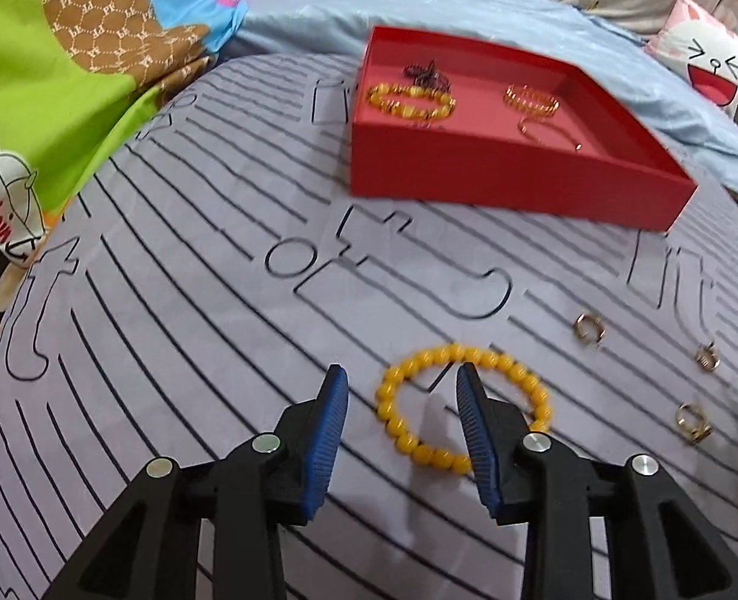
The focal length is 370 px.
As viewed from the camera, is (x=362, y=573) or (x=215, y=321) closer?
(x=362, y=573)

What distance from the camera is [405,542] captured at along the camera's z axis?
0.11 meters

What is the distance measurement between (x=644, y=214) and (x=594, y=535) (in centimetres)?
21.0

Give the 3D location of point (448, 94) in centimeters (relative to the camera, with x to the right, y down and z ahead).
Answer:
(7.3, -19.5, 30.6)

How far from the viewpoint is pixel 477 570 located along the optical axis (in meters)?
0.10

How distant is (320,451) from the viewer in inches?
3.28

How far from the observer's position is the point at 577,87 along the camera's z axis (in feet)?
1.03

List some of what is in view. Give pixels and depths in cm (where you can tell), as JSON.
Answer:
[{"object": "striped grey bedsheet", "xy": [190, 307], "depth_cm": 15.8}, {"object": "bracelet", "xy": [459, 354]}]

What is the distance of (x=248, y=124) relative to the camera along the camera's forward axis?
254 millimetres

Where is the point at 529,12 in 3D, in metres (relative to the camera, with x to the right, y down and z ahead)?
(0.387, -0.715, 0.646)

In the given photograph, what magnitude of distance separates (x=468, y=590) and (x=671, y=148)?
515 millimetres

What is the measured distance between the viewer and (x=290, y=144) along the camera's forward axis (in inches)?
9.36

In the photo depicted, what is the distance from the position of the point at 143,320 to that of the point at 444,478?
0.15m

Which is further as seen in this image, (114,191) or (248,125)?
(248,125)

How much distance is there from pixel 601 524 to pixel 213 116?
0.37 metres

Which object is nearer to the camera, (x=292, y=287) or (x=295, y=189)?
(x=292, y=287)

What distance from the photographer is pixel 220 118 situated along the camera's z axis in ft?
0.85

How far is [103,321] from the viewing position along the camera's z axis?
0.15m
